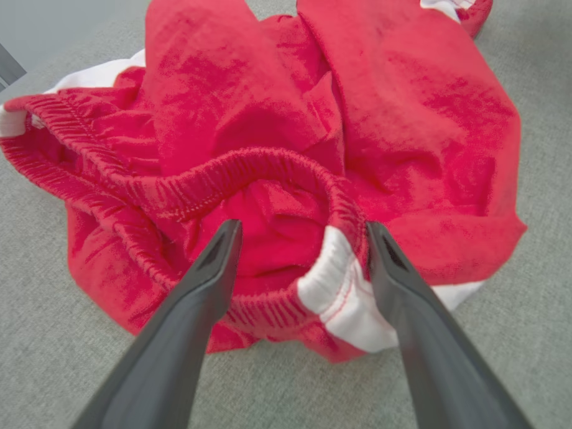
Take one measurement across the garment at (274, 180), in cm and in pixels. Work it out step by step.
True size ~ 23.8 cm
Edge pixels: (31, 180), (516, 180)
Size in pixels = 516 - 31 = 485 px
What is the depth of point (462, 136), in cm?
14.6
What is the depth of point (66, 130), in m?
0.141
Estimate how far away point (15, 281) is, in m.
0.152
